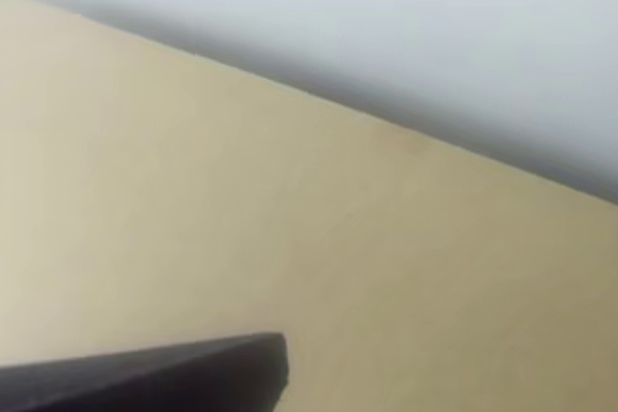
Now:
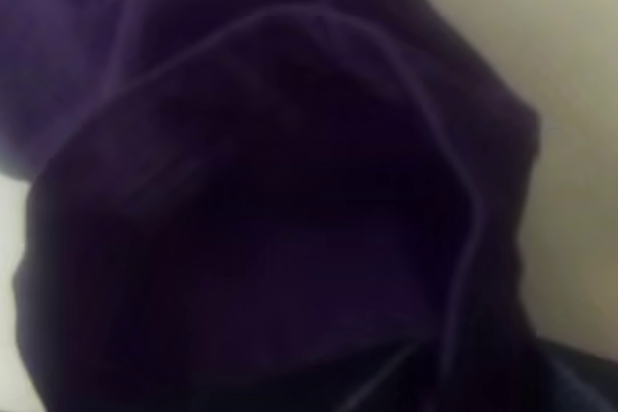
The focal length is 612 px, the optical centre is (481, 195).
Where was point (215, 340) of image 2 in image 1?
out of view
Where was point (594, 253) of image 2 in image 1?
out of view
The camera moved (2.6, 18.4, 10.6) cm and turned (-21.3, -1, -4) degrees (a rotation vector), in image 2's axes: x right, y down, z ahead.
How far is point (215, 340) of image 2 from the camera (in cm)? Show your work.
Same point in image 1: out of view, so can't triangulate
Depth ≈ 12.5 cm
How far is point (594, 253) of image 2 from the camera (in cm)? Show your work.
Same point in image 1: out of view, so can't triangulate
Depth ≈ 15.4 cm
